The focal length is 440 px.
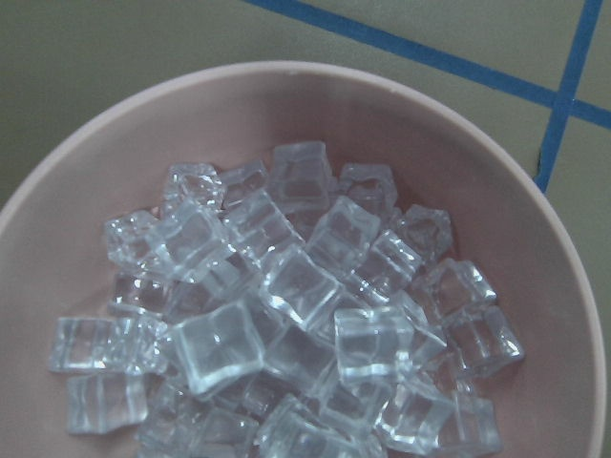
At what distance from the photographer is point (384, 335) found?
0.17 metres

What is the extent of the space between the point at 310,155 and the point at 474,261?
81mm

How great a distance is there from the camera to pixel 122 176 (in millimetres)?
162

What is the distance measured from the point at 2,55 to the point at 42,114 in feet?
0.12

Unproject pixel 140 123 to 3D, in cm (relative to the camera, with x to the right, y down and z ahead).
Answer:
(-5.4, -3.4, 14.3)

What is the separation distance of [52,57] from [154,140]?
125 millimetres

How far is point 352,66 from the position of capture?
0.784 ft

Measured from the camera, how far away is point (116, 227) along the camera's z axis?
0.578ft

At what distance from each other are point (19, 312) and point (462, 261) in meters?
0.17

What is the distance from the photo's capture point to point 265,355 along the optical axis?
16.9 centimetres

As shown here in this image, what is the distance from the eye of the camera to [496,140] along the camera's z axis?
242mm

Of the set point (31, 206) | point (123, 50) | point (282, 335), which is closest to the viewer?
point (31, 206)

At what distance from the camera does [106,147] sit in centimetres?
14.3

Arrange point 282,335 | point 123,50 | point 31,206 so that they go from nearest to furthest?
point 31,206, point 282,335, point 123,50

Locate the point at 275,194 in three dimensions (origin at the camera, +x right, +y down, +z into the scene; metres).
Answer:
(-0.013, -0.014, 0.181)

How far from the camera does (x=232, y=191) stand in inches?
7.23

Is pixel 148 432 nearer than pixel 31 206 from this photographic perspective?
No

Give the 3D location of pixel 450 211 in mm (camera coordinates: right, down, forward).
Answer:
(59, -7, 182)

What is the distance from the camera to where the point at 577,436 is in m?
0.14

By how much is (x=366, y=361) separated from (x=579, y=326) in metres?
0.07

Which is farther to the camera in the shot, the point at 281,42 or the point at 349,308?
the point at 281,42

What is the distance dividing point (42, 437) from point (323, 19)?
9.08 inches

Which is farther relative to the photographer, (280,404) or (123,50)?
(123,50)
